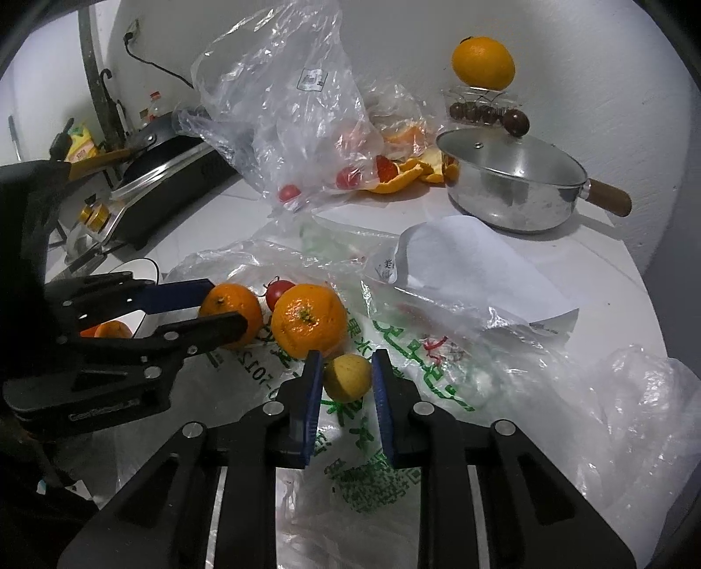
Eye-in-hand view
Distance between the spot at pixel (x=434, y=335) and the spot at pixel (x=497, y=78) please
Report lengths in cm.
36.8 cm.
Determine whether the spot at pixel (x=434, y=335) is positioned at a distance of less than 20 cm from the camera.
Yes.
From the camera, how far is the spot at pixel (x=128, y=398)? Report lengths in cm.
6.8 cm.
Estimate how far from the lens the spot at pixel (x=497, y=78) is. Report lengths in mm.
245 mm.
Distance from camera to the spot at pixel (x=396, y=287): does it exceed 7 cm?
Yes.
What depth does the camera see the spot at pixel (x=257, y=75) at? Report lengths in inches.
8.9 in.
